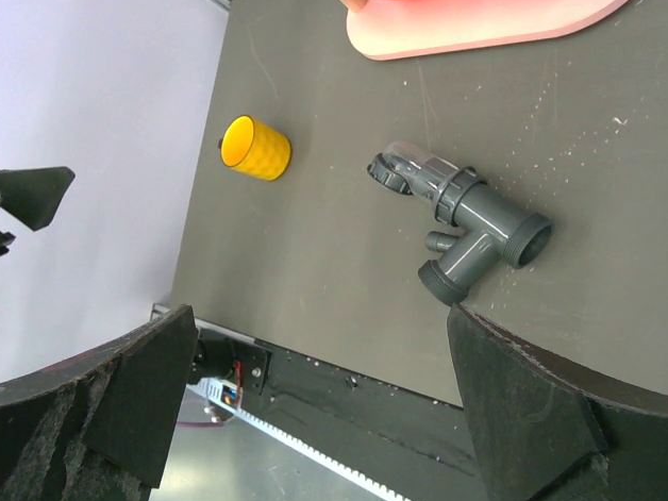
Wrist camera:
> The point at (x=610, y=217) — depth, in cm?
39.2 cm
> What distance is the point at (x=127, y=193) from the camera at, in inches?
33.4 in
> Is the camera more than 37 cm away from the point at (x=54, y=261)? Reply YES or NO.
YES
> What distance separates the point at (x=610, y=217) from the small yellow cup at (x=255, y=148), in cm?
48.2 cm
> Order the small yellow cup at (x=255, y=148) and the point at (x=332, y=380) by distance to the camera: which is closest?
the point at (x=332, y=380)
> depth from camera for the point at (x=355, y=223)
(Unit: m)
0.594 m
